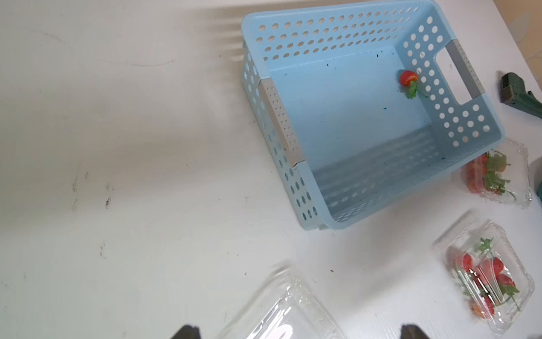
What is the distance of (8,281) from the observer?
0.806ft

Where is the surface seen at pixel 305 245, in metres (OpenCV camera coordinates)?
(0.040, 0.080, 0.313)

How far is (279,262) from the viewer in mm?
300

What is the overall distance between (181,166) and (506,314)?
1.393 feet

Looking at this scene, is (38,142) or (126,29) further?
(126,29)

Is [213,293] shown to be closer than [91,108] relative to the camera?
Yes

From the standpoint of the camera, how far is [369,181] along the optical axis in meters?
0.358

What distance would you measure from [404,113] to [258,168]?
24.1 centimetres

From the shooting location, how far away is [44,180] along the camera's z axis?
10.75 inches

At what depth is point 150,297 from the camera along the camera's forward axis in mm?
264

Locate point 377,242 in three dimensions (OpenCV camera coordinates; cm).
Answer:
(13.2, 8.4, 33.6)

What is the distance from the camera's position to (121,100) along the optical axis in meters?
0.311

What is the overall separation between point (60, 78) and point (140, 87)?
6.9 centimetres

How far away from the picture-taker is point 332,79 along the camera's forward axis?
1.286 ft

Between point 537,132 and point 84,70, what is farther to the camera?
point 537,132

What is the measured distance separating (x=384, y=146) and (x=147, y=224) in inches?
11.79

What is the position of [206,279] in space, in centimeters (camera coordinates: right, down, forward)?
(-6.0, 9.9, 27.9)

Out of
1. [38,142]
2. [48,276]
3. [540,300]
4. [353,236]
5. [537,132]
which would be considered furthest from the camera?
[537,132]

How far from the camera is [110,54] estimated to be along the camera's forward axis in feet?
1.065

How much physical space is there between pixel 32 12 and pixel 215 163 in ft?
0.744

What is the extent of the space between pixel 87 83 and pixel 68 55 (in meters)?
0.034

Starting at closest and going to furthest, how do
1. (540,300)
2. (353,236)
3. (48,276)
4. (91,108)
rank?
(48,276)
(91,108)
(353,236)
(540,300)

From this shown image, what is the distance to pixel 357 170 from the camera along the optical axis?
0.359 m
